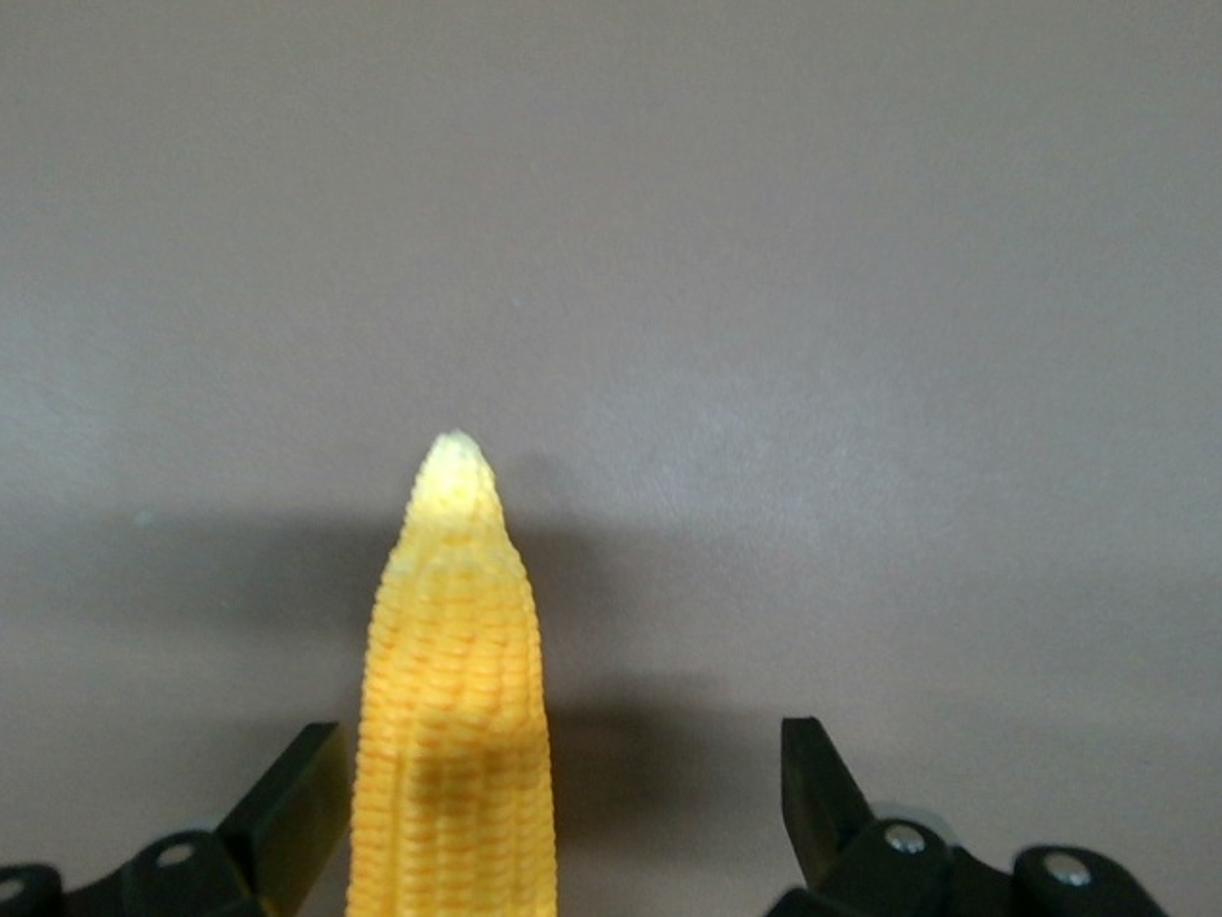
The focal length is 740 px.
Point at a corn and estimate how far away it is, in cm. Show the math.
Position in the image: (451, 803)
Edge pixels: (365, 675), (541, 675)
Span in pixels = 541 - 365 = 176 px
Real span ≈ 3.8 cm
Depth = focal length * real span / span in pixels = 740 * 3.8 / 176 = 16.0 cm
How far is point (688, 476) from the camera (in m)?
0.20
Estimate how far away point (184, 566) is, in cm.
20.1
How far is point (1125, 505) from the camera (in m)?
0.21
